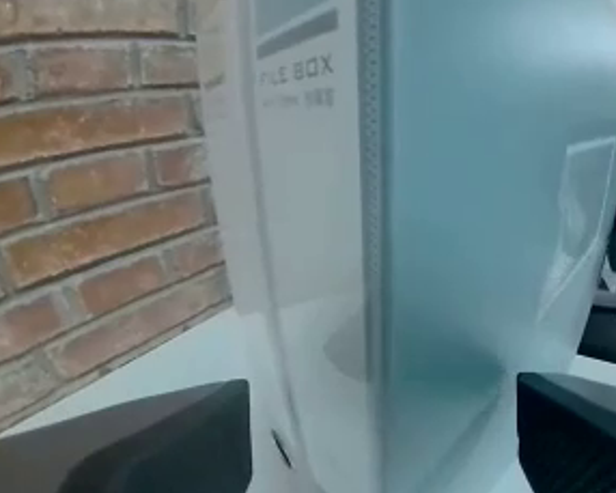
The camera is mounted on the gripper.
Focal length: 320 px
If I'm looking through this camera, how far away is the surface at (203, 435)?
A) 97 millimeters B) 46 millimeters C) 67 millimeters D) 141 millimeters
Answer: C) 67 millimeters
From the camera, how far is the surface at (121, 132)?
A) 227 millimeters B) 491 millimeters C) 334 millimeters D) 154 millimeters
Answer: C) 334 millimeters
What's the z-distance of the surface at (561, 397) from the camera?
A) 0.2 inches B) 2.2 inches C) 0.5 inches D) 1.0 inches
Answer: B) 2.2 inches
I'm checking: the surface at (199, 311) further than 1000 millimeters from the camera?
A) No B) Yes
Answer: A) No
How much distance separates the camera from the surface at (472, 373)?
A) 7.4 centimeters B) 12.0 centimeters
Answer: A) 7.4 centimeters
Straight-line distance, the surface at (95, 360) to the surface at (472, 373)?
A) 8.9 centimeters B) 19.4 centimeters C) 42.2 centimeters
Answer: C) 42.2 centimeters
